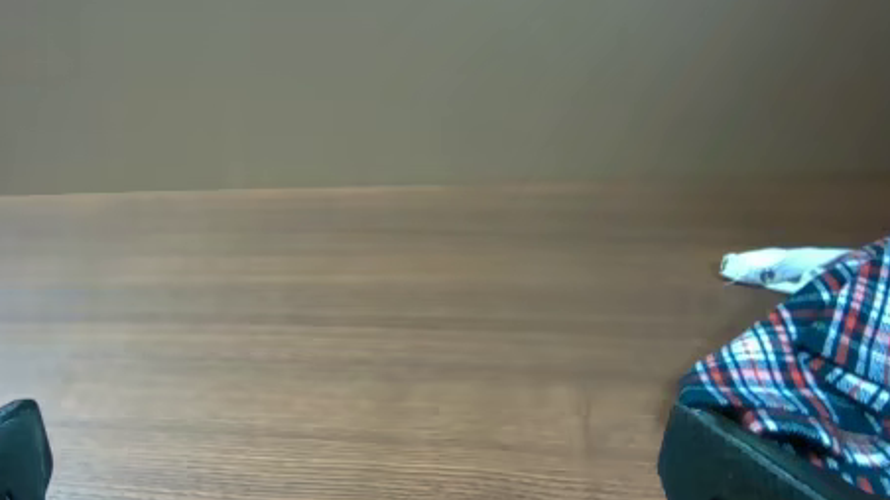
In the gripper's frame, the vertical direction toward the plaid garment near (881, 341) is down.
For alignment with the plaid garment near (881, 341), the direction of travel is right.
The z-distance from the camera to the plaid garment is 32.5 cm.
